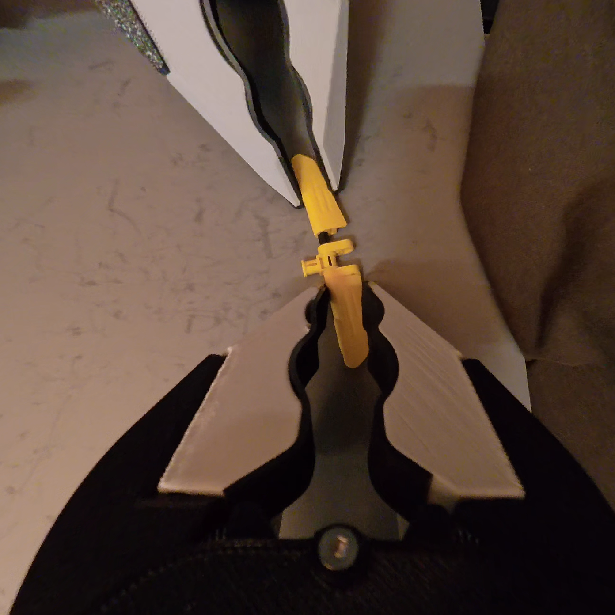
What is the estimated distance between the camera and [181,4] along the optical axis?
0.12m

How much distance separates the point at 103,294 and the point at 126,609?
0.14 metres

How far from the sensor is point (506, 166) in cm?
14.5

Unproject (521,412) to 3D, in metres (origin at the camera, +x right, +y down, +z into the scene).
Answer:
(0.048, 0.024, 0.073)

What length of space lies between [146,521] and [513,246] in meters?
0.15

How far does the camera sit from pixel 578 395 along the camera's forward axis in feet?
0.42

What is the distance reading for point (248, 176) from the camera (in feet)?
0.57

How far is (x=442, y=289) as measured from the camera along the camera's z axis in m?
0.15

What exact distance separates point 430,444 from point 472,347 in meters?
0.09

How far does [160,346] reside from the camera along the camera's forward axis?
6.01 inches

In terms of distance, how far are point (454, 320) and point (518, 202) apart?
0.182 ft

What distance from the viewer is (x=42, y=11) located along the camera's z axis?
0.663 ft

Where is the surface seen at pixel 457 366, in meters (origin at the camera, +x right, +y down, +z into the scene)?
(0.040, 0.016, 0.088)

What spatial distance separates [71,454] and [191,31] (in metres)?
0.16

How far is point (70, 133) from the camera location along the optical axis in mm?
182

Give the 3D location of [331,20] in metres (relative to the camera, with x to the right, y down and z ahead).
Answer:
(0.009, -0.096, 0.123)

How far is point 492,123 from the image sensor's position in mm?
152

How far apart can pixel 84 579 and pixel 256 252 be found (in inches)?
4.98
